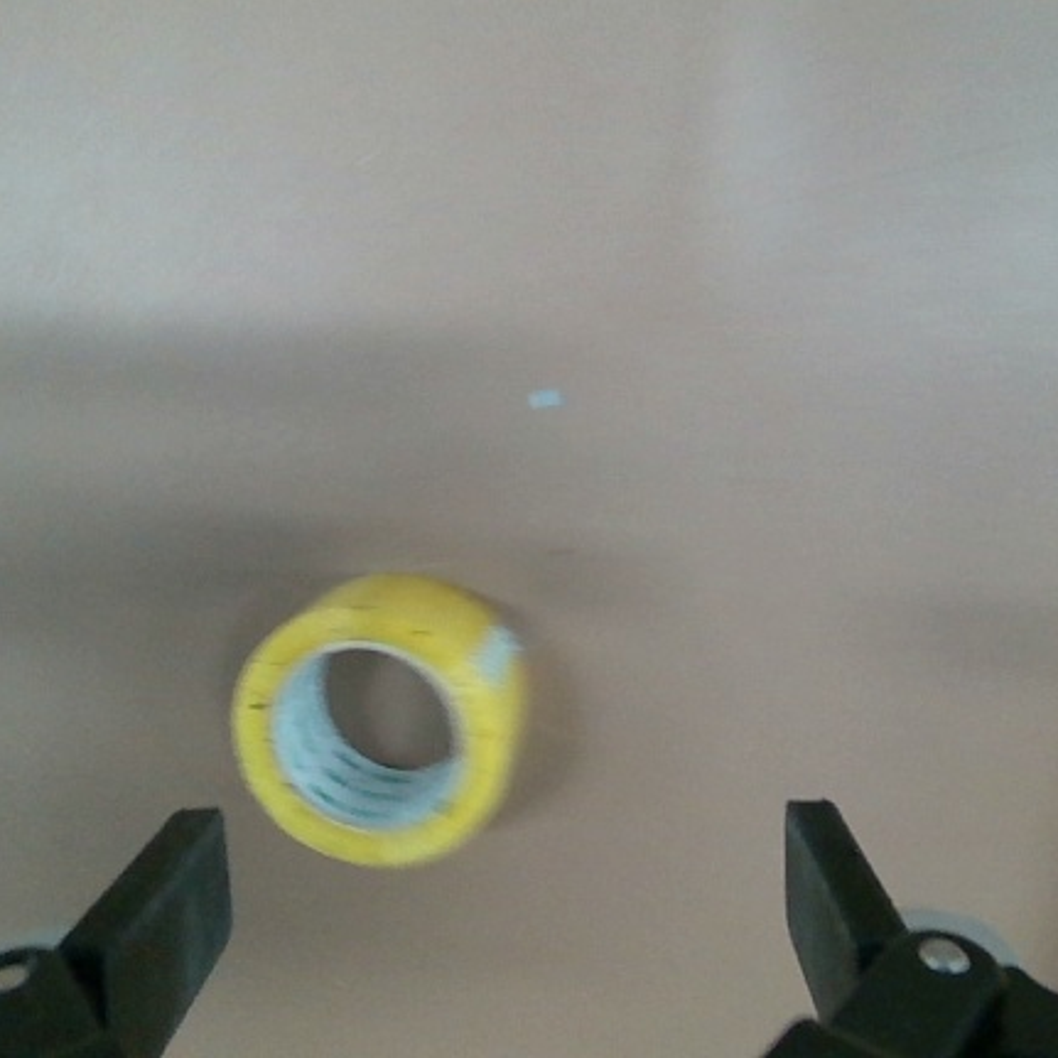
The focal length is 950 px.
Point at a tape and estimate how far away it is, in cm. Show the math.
Location: (362, 811)
Edges: (231, 720), (521, 720)
Size in pixels = 521 - 231 = 290 px
Real size ≈ 11.5 cm
Depth = focal length × real size / size in pixels = 950 × 11.5 / 290 = 37.7 cm
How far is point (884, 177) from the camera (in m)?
0.363
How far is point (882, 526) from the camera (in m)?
0.383
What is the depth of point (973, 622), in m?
0.382
